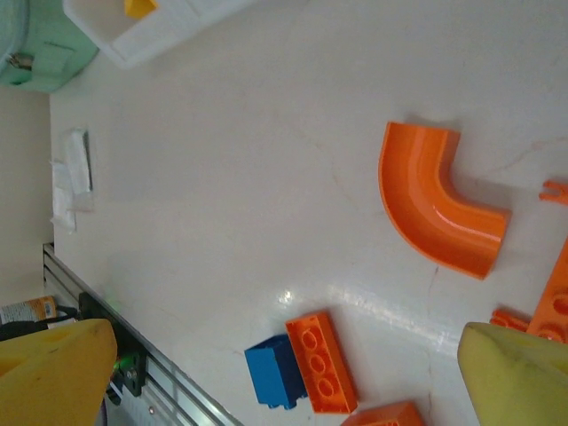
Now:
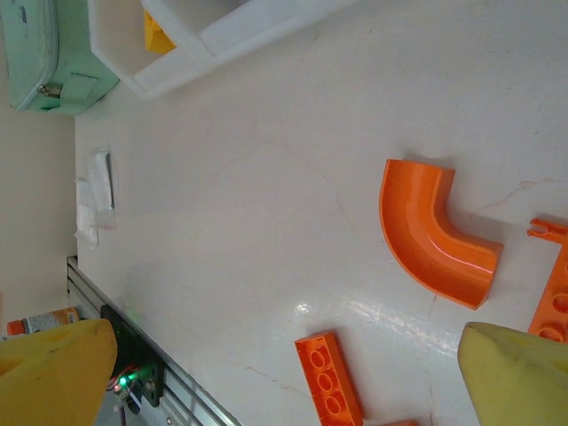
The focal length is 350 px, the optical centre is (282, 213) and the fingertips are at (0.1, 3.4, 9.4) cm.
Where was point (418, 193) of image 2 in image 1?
[421, 157]
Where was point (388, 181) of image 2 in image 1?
[388, 146]
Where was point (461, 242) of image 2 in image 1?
[467, 209]
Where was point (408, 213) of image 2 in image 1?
[410, 179]
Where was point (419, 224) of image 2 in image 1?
[421, 191]
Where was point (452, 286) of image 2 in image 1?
[456, 256]
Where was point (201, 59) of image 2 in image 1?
[185, 19]
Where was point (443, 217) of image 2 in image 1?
[447, 183]
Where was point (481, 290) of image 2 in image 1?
[488, 260]
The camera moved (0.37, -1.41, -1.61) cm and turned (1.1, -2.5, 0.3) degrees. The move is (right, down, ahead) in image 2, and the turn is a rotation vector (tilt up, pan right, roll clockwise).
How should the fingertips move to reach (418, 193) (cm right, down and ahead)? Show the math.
In image 1: (421, 157)
Lens distortion: small
Corrected for the turn = (421, 157) rotated by (-1.1, 2.5, -0.3) degrees = (438, 162)
Disparity in y = 162 − 193 = -31 px
Pixels from centre = 162 − 213 = -51 px
Depth = (focal length × move down − pixels from centre × move ahead) / disparity = (350 × (-1.41) − (-51) × (-1.61)) / (-31) = (-493.5 − 82.11) / (-31) = -575.61 / (-31) = 18.6 cm
Right of the camera = (x − centre x) × depth / focal length = (418 − 282) × 18.6 / 350 = 7.2 cm
Down from the camera = (y − centre y) × depth / focal length = (193 − 213) × 18.6 / 350 = -1.1 cm
Offset = (right, down, depth) − fingertips = (7.2, -1.1, 18.6) − (0.1, 3.4, 9.4) = (7.1, -4.5, 9.2) cm
Between the fingers? no
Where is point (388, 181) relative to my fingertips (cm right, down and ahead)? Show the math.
In image 1: (388, 146)
Lens distortion: small
Corrected for the turn = (388, 146) rotated by (-1.1, 2.5, -0.3) degrees = (404, 151)
Disparity in y = 151 − 181 = -30 px
Pixels from centre = 151 − 213 = -62 px
Depth = (focal length × move down − pixels from centre × move ahead) / disparity = (350 × (-1.41) − (-62) × (-1.61)) / (-30) = (-493.5 − 99.82) / (-30) = -593.32 / (-30) = 19.8 cm
Right of the camera = (x − centre x) × depth / focal length = (388 − 282) × 19.8 / 350 = 6.0 cm
Down from the camera = (y − centre y) × depth / focal length = (181 − 213) × 19.8 / 350 = -1.8 cm
Offset = (right, down, depth) − fingertips = (6.0, -1.8, 19.8) − (0.1, 3.4, 9.4) = (5.9, -5.2, 10.4) cm
Between the fingers? no
